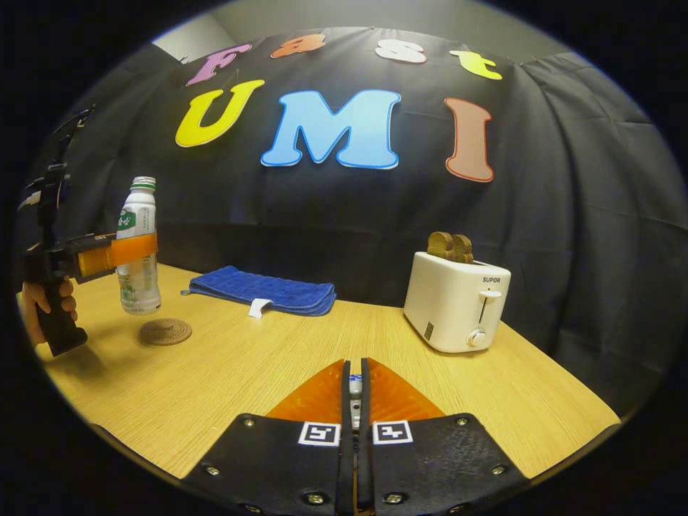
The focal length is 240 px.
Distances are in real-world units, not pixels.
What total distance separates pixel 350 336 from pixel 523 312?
0.481 meters

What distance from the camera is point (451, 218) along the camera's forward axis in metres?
0.525

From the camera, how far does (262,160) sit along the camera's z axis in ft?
1.739

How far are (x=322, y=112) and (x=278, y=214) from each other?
0.345m

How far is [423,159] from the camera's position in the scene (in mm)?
501

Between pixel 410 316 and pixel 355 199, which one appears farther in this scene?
pixel 355 199

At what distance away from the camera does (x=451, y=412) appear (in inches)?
6.86

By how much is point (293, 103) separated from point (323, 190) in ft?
1.090

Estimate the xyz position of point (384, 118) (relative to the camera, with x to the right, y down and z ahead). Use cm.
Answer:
(10.3, -41.5, 48.7)

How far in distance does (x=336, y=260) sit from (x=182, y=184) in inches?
22.04

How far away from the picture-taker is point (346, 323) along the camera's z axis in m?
0.439

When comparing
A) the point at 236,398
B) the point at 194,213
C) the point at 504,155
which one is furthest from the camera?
the point at 194,213

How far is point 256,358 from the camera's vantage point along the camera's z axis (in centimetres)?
26.8

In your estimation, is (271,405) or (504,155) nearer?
(271,405)

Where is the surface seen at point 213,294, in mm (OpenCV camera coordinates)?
(-306, 94, 468)

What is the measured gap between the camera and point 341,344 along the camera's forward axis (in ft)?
1.135

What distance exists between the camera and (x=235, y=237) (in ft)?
1.910

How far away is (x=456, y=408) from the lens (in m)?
0.180

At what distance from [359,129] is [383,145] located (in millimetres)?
82

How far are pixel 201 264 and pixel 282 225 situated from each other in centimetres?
30.9

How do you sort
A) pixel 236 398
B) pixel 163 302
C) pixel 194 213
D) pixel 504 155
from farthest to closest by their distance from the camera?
pixel 194 213 → pixel 504 155 → pixel 163 302 → pixel 236 398

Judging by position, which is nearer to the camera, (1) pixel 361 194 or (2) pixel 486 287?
(2) pixel 486 287

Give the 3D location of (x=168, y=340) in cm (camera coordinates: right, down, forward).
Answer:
(-26.2, 13.6, 24.2)
